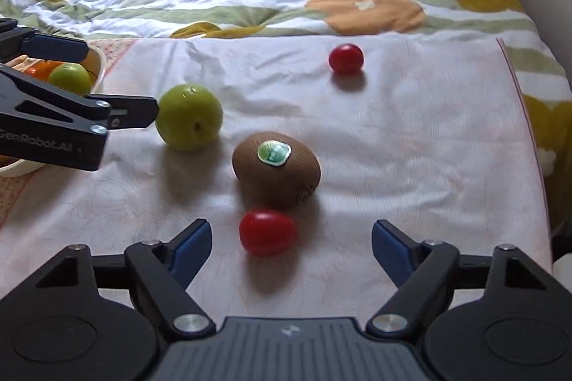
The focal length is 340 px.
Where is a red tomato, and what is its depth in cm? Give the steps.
Location: (268, 232)
Edges: (239, 233), (297, 233)
Apparent size = 297 - 239 = 58 px
Actual size ≈ 3.5 cm
Distance = focal length · actual size / apparent size = 340 · 3.5 / 58 = 20.5 cm
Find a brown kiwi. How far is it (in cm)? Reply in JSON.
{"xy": [277, 175], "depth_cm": 20.9}
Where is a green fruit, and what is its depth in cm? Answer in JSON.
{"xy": [69, 78], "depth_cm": 28.6}
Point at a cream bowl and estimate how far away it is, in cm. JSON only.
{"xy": [100, 66], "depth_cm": 31.7}
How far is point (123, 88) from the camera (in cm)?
33.2
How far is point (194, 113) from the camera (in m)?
0.243
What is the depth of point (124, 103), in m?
0.167
